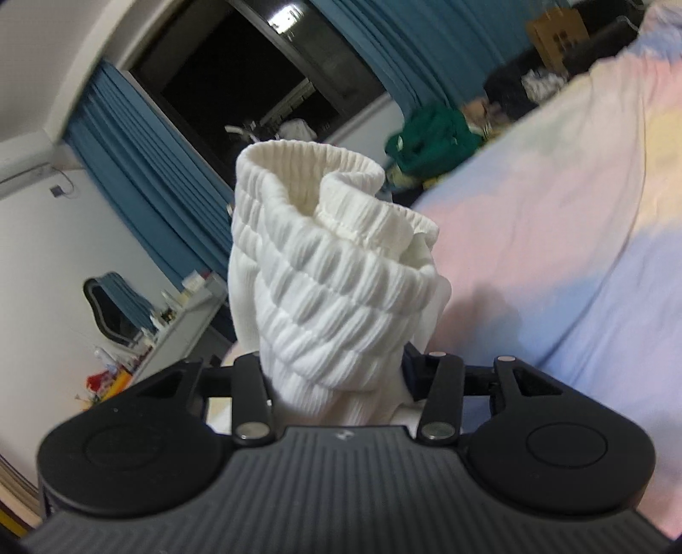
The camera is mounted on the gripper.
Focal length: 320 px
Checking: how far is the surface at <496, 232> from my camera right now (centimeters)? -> Roughly 40.8cm
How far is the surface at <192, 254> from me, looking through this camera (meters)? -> Roughly 2.042m
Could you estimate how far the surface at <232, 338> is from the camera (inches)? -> Roughly 89.5in
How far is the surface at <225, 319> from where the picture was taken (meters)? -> Roughly 2.226m
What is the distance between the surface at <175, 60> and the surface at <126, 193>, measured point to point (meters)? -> Roughly 1.030m
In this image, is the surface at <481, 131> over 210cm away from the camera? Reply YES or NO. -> NO
